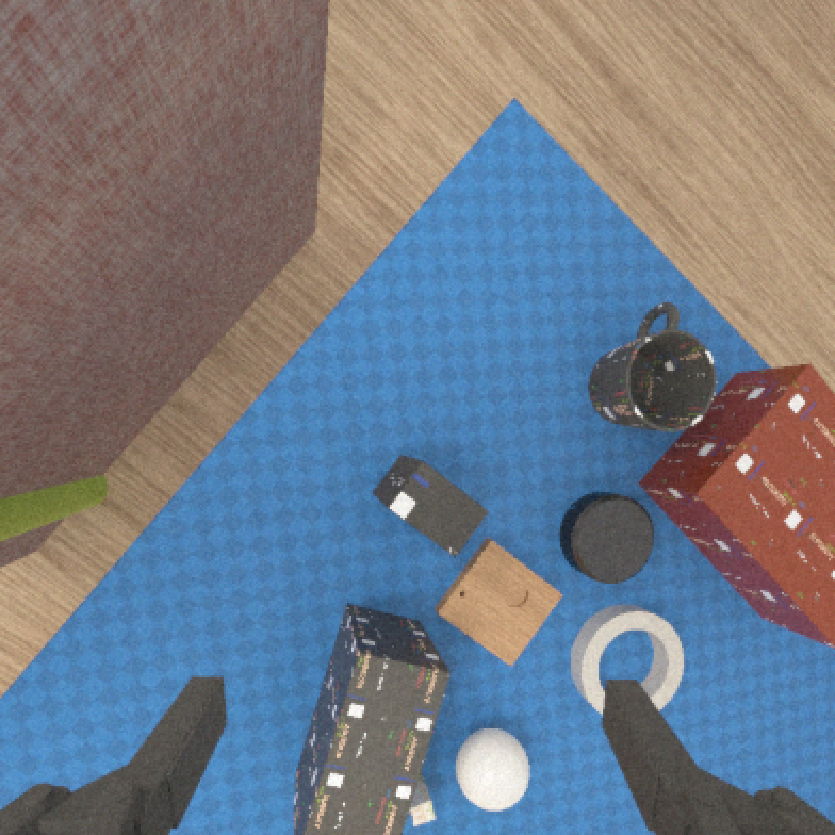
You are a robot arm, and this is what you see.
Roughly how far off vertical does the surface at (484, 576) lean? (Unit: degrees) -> 89
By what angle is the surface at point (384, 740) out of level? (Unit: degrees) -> 0
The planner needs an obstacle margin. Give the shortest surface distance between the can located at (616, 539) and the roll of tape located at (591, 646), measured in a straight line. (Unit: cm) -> 3.4
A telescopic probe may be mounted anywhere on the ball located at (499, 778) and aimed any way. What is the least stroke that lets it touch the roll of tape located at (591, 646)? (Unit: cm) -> 7.8
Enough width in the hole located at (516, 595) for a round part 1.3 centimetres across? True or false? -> True.
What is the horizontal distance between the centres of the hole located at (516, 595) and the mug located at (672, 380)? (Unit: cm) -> 22.9
